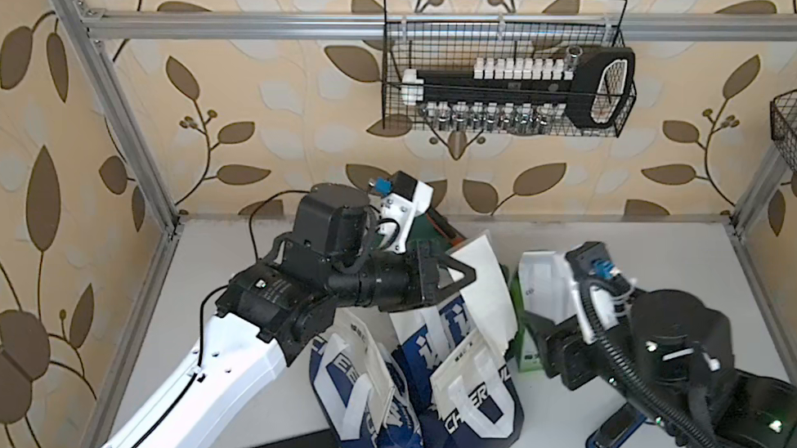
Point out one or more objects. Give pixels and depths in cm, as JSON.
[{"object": "blue stapler", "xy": [602, 444], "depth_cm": 90.9}]
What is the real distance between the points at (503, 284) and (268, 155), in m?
0.628
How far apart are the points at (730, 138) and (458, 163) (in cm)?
49.8
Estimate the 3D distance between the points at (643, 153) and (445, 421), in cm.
67.9
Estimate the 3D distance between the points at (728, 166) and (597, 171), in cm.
24.2
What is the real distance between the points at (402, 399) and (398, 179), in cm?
32.6
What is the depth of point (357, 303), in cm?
60.0
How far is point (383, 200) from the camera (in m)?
0.649
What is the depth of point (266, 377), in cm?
49.9
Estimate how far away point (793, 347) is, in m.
1.094
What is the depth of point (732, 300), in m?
1.121
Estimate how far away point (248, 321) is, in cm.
49.8
